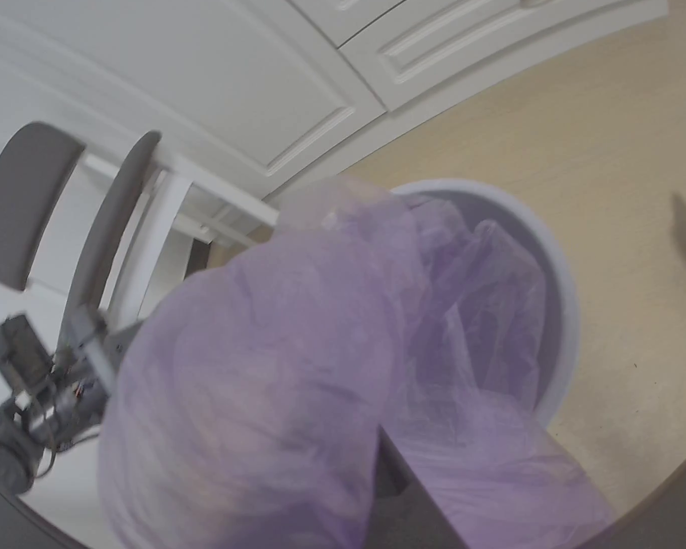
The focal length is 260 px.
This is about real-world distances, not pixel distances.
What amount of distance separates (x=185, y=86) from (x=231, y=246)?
677 millimetres

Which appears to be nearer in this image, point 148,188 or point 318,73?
point 148,188

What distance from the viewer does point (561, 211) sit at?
12.58 inches

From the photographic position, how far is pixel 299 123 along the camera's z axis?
1.723 ft

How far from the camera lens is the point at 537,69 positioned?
0.383 metres

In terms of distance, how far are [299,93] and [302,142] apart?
131 millimetres

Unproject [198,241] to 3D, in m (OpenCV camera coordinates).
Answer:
(-0.685, -0.154, 1.126)

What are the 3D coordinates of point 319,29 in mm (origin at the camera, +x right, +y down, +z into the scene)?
(-35, -425, 345)

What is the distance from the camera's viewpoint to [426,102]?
0.496m

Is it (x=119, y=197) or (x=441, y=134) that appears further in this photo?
(x=441, y=134)

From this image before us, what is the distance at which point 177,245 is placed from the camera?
40.77 inches

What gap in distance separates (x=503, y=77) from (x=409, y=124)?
9.48 inches

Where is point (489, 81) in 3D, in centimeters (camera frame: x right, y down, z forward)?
(32.4, -41.1, 43.8)

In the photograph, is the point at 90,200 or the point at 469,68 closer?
the point at 469,68

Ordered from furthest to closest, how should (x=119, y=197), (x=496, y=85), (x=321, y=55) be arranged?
1. (x=496, y=85)
2. (x=321, y=55)
3. (x=119, y=197)

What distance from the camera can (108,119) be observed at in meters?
0.416

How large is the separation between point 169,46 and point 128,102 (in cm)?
17.8

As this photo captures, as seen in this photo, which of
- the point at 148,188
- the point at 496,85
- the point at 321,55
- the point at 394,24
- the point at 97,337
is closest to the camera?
the point at 97,337

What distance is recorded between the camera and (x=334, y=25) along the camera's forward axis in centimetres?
33.9

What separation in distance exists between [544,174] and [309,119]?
0.476m

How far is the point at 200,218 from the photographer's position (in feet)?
2.189

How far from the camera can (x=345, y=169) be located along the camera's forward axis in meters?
0.676

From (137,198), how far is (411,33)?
52.5cm
